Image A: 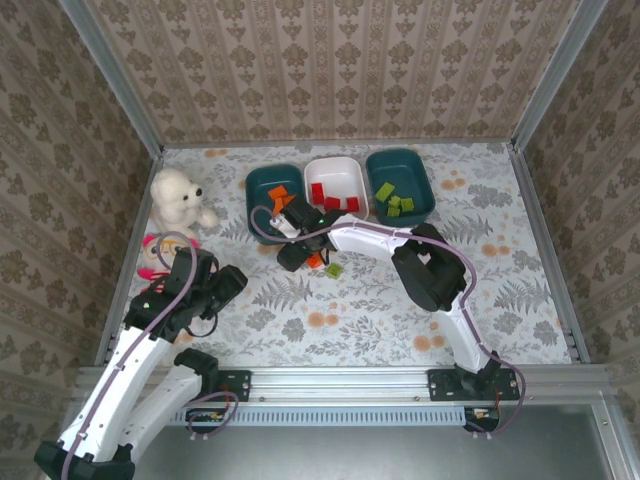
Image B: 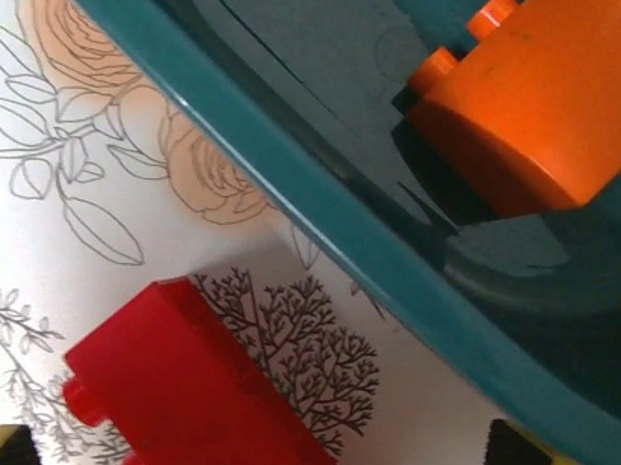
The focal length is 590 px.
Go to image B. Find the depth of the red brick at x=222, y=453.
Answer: 0.089 m
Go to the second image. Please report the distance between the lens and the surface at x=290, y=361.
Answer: 0.121 m
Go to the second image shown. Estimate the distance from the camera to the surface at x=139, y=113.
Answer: 0.121 m
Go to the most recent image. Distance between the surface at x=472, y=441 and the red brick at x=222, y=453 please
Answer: 0.058 m
